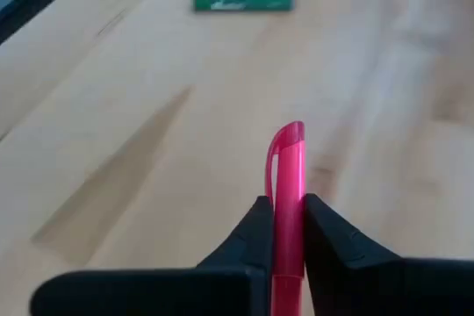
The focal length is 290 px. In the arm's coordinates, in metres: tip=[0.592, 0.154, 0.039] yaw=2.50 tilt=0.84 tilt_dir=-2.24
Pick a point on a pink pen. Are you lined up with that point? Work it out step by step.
Pink pen: at (285, 162)
Where the gripper would land if it went straight down: (285, 207)
Error right in the image: about -0.001 m
Error up in the image: about 0.013 m
Image right, in the arm's axes = (cos(yaw), sin(yaw)) = (cos(2.50), sin(2.50)) = (-0.801, 0.598)
Image up, in the arm's axes = (-sin(yaw), cos(yaw)) = (-0.598, -0.801)
Move = error right * image right + error up * image up = -0.001 * (-0.801, 0.598) + 0.013 * (-0.598, -0.801) = (-0.007, -0.011) m
Goal = tip + move = (0.592, 0.154) + (-0.007, -0.011) = (0.585, 0.143) m
Length of the move = sqrt((-0.007)^2 + (-0.011)^2) = 0.013 m
Lined up (within 0.02 m)? 0.013 < 0.02, so yes
